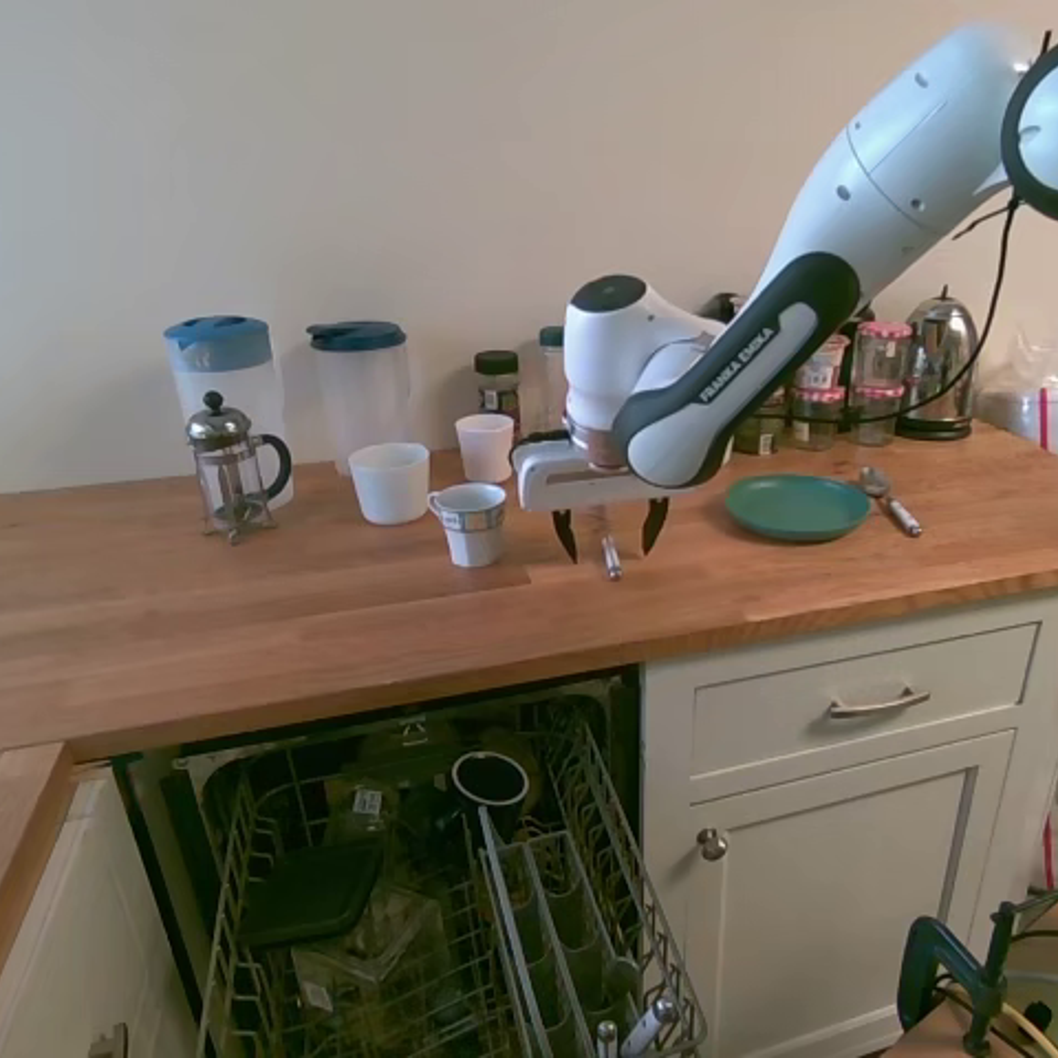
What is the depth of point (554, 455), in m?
0.907
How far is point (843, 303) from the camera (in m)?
0.638
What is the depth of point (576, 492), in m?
0.941
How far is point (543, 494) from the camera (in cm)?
93.6
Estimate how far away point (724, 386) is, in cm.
69.3
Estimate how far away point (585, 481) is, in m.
0.932
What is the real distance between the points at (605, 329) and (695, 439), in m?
0.138
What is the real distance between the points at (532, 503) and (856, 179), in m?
0.470
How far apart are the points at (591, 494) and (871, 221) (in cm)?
42.7
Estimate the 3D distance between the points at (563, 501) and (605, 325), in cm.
23.1
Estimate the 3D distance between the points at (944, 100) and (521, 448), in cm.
49.9
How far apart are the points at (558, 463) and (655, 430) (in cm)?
20.2
